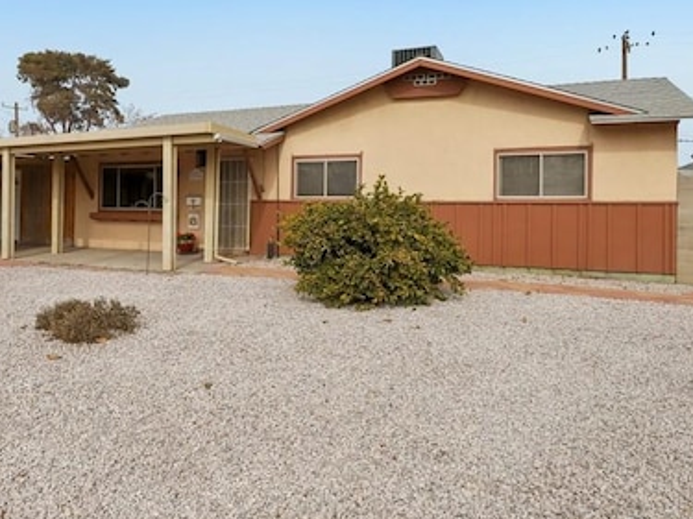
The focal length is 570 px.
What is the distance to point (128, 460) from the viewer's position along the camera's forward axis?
3475 millimetres

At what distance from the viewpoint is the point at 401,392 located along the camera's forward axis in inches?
193

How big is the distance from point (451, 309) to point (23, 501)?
6.06m

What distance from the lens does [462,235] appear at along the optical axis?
12242 millimetres

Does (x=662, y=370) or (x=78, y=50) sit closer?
(x=662, y=370)

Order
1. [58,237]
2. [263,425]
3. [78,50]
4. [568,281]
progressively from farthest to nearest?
[78,50]
[58,237]
[568,281]
[263,425]

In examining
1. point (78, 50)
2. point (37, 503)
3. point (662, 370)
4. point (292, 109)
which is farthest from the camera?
point (78, 50)

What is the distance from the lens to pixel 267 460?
358cm

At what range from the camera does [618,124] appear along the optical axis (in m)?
11.2

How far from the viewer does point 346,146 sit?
12.8 m

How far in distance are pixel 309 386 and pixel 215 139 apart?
7190mm

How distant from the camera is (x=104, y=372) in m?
5.04

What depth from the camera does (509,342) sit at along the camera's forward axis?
257 inches

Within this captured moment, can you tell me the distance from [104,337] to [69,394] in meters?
1.60

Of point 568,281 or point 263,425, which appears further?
point 568,281

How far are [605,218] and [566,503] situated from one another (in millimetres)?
9215

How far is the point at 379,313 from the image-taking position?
25.3ft

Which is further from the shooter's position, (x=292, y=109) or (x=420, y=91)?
(x=292, y=109)

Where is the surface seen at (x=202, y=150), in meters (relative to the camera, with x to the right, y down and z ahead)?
(-3.48, -2.63, 13.14)

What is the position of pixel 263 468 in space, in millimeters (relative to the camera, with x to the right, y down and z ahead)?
(-515, 1248, 3480)

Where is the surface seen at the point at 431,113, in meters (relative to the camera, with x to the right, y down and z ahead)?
(1.77, -3.15, 12.30)

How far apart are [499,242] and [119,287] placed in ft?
24.5

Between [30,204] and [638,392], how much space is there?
1716 cm
